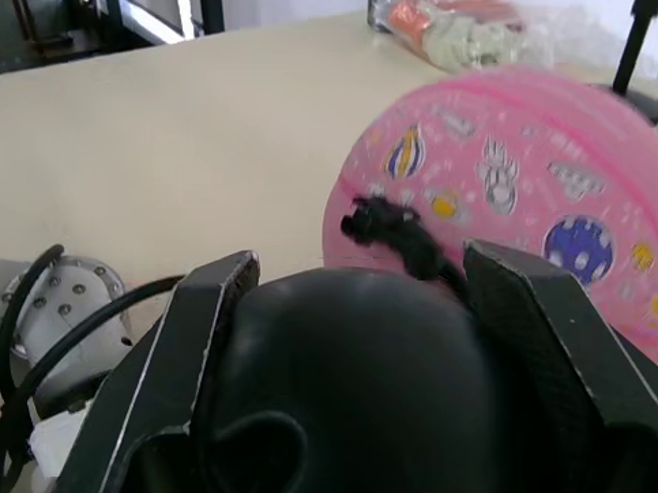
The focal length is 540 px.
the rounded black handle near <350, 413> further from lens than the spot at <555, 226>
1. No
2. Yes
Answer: 1
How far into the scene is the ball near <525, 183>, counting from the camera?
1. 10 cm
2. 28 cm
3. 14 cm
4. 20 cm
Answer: 4
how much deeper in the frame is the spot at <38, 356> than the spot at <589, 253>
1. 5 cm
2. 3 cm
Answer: 2
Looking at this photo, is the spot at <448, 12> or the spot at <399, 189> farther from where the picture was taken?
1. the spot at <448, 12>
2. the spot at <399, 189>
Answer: 1
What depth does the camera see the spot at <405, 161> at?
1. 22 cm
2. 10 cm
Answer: 1
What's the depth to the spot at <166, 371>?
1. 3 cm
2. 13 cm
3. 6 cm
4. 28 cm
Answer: 3
